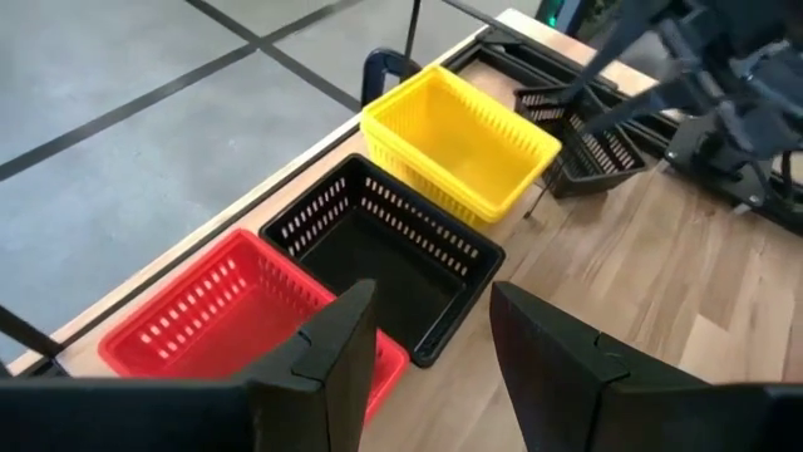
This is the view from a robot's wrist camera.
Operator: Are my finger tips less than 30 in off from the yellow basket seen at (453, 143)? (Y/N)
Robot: Y
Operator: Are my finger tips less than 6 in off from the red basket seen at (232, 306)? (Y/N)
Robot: N
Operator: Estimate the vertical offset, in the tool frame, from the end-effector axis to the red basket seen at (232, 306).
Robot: 4.9 in down
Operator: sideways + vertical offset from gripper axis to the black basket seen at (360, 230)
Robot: 2.2 in to the left; 3.5 in down
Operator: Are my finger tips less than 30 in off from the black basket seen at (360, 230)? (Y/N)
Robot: Y
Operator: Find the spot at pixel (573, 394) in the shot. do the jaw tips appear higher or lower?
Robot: higher
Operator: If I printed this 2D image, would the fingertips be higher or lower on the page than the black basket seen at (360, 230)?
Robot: lower
